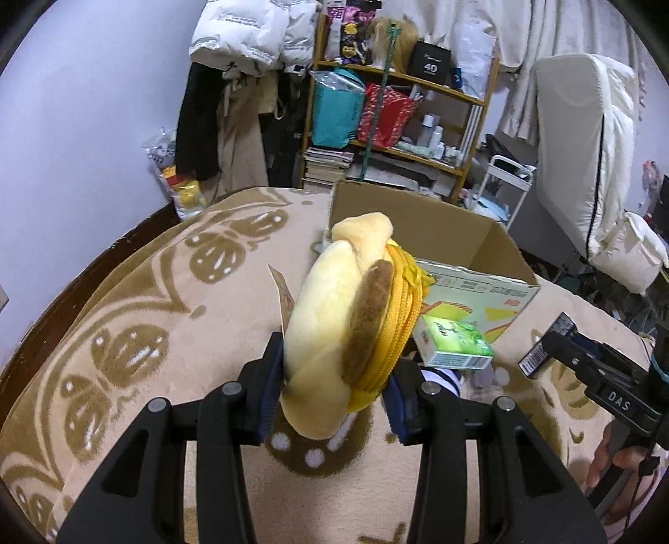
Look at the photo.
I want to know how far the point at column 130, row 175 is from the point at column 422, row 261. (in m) I'd say 1.113 metres.
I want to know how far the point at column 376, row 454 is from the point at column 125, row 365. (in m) I'd say 0.272 metres.
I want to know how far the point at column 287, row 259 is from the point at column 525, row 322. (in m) I'd say 0.394 metres.
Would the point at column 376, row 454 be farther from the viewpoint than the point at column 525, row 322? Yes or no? No.
